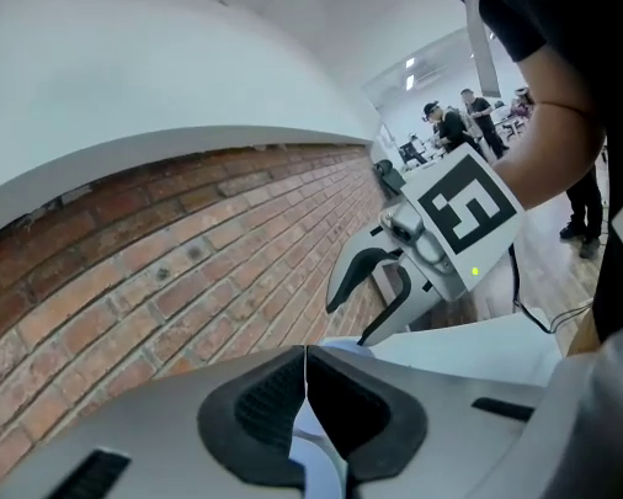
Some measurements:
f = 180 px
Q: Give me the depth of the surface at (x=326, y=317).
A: 27.7 inches
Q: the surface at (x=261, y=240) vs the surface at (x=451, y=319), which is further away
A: The surface at (x=451, y=319)
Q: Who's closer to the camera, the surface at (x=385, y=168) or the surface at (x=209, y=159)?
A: The surface at (x=209, y=159)
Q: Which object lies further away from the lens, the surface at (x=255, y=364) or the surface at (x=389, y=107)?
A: The surface at (x=389, y=107)
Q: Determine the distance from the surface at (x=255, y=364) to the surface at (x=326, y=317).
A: 26.3 inches
